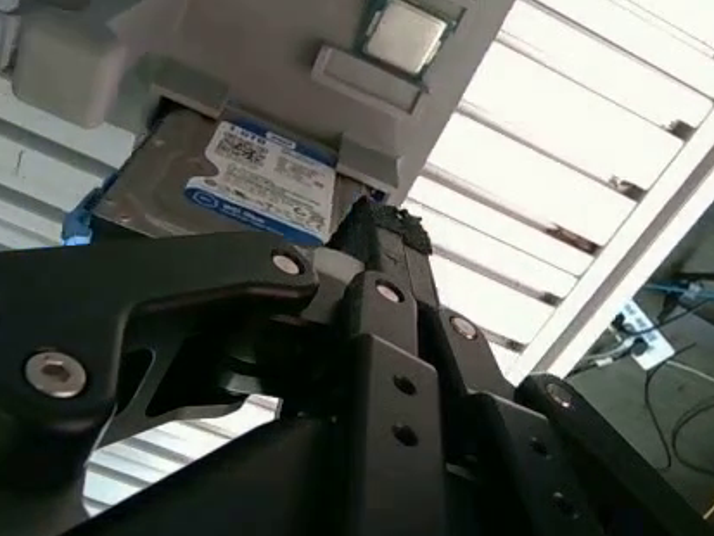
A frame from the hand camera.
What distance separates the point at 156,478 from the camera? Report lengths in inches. about 20.0 in
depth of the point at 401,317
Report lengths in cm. about 11.7 cm
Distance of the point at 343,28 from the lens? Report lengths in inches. about 13.1 in
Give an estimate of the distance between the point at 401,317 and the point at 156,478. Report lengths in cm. about 44.8 cm
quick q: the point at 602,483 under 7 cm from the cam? no
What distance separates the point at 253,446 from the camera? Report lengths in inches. about 3.2 in
